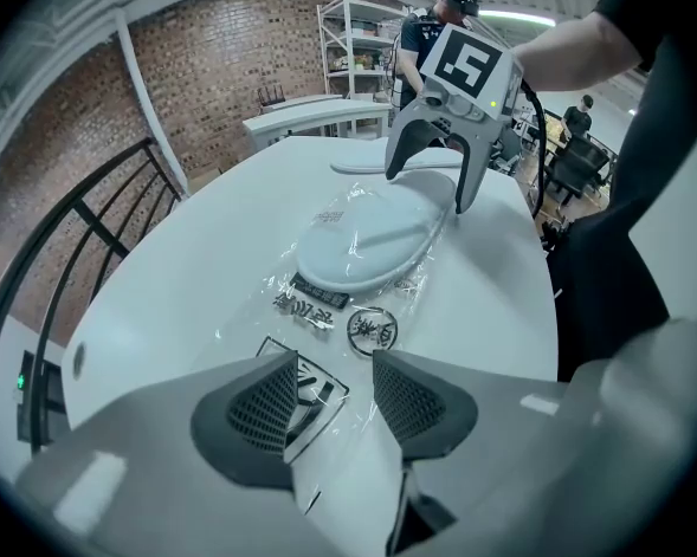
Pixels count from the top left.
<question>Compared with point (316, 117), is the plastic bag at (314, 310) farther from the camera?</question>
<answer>no</answer>
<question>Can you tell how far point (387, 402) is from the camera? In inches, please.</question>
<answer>It's roughly 3.6in from the lens.</answer>
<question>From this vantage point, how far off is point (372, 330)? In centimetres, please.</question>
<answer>Close to 13.8cm.</answer>
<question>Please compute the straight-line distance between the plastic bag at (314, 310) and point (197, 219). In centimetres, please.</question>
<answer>Straight line: 26.1cm.</answer>
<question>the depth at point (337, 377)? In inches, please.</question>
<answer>Depth: 4.7in.</answer>
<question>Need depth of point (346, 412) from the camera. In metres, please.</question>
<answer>Roughly 0.108m from the viewpoint.</answer>
